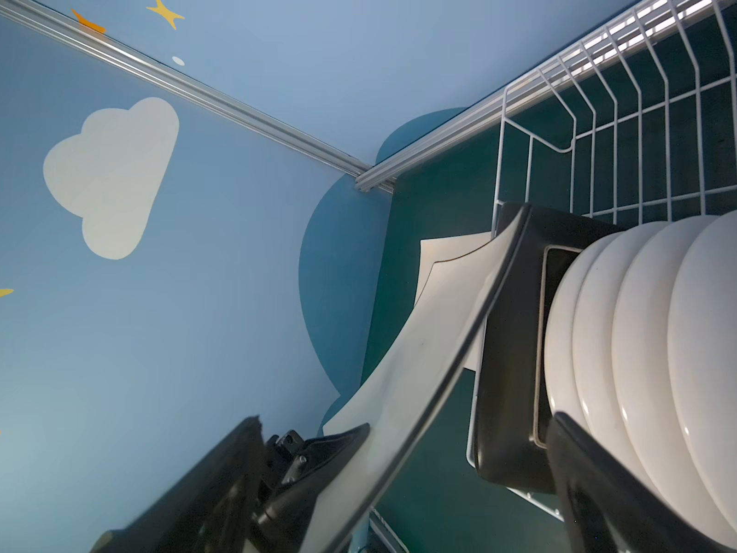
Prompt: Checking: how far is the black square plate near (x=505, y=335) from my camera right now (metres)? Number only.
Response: 0.228

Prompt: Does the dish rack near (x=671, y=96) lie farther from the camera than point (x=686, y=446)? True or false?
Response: True.

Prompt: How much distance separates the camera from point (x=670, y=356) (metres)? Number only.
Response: 0.158

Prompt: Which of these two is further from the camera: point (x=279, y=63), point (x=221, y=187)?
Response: point (x=221, y=187)

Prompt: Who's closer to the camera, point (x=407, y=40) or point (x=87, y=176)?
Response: point (x=407, y=40)

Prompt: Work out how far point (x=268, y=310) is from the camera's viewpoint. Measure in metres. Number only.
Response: 0.767

